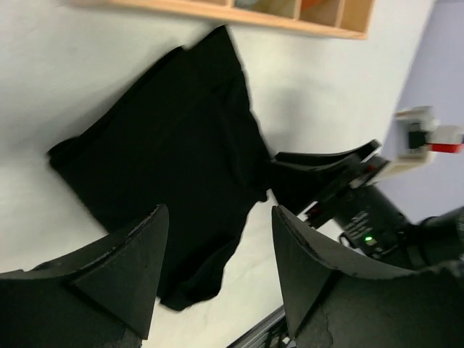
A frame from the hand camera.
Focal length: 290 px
The gap from the gripper tips to the black cloth near (179,144) is around 10.5cm.
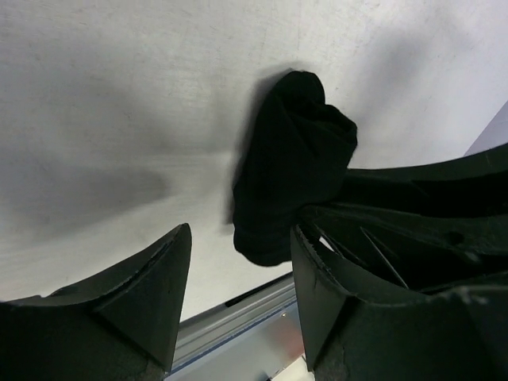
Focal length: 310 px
The gap from the gripper tips to the cloth near (302,146) is around 4.9cm.
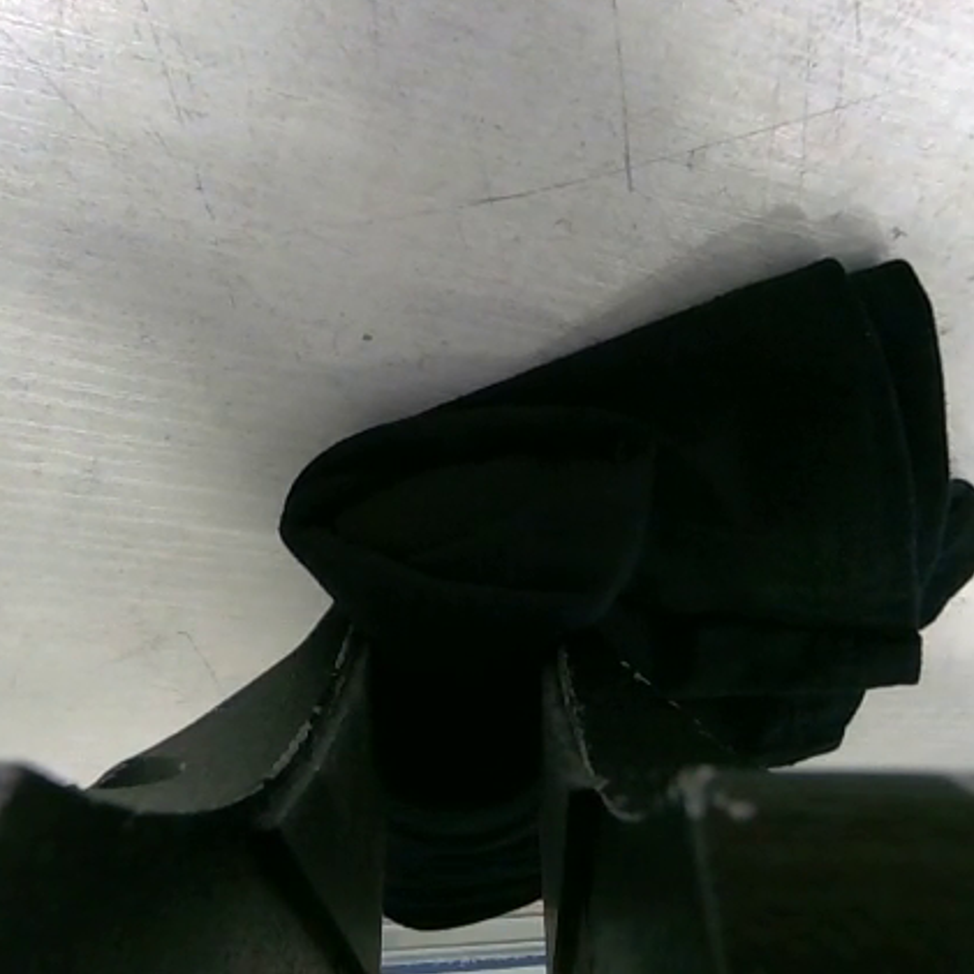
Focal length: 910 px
The gap from the gripper tips to the black cloth near (713,491) is around 4.2cm.
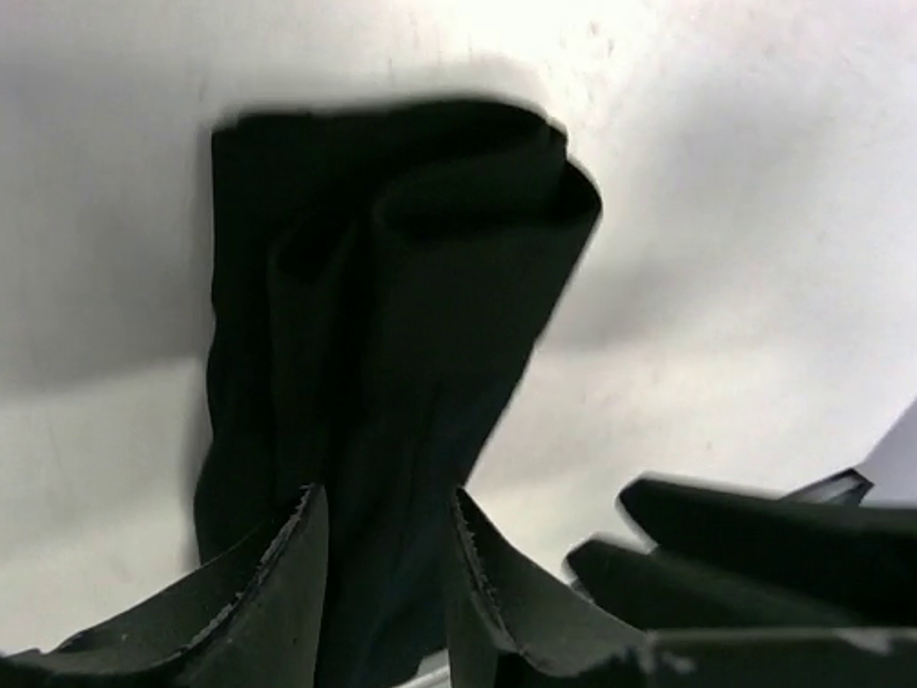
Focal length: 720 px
The gap from the gripper tips to the black cloth near (400,245) is around 5.2cm.
